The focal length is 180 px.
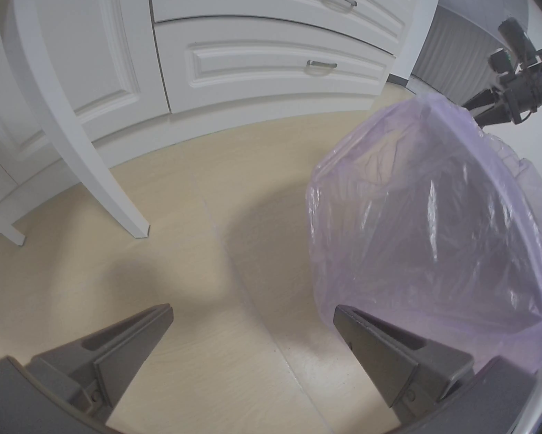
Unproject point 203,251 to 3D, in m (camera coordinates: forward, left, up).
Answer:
(0.257, 0.103, -0.052)

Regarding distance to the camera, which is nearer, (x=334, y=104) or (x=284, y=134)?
(x=284, y=134)

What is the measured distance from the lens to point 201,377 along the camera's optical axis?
0.165 m

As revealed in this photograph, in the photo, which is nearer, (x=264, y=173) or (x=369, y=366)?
(x=369, y=366)

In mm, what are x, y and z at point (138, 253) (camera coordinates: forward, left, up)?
(233, 208, -57)

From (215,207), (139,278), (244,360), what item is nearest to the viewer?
(244,360)

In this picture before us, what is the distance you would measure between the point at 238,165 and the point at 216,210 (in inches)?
4.70

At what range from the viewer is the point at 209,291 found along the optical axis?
8.93 inches

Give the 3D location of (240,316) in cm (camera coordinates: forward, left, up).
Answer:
(21.7, 3.9, -13.3)

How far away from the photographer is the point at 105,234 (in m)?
0.236

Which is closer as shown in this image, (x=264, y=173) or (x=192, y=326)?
(x=192, y=326)

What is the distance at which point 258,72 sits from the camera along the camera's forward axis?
0.339m

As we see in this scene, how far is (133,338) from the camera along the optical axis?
0.164 feet

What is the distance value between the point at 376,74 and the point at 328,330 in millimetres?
804

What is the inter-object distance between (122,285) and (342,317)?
288 millimetres

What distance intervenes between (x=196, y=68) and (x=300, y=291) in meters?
0.436

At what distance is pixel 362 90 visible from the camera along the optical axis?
549mm

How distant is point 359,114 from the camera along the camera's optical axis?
0.630 metres

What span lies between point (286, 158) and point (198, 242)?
268 millimetres

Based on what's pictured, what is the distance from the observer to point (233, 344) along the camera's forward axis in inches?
7.72

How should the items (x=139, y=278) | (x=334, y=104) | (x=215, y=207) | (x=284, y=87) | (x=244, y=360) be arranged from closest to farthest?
(x=244, y=360) < (x=139, y=278) < (x=215, y=207) < (x=284, y=87) < (x=334, y=104)

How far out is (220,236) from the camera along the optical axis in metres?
0.274

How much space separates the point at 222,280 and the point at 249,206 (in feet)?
0.441
